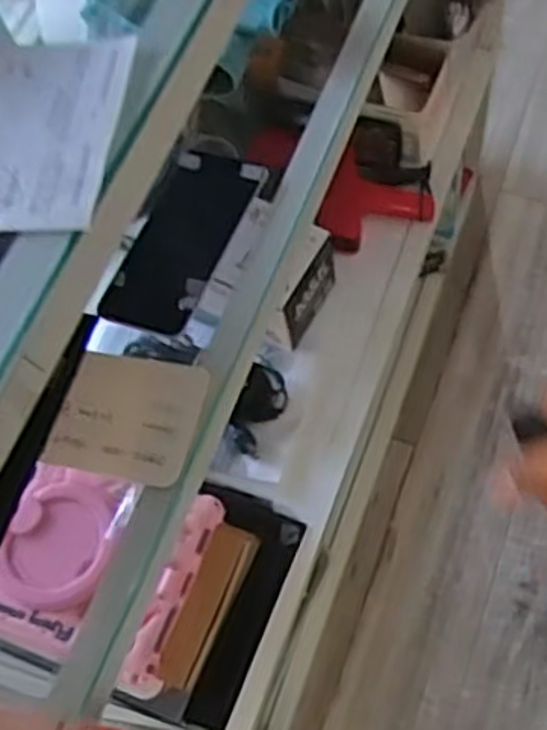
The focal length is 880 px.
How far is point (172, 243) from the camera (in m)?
0.650
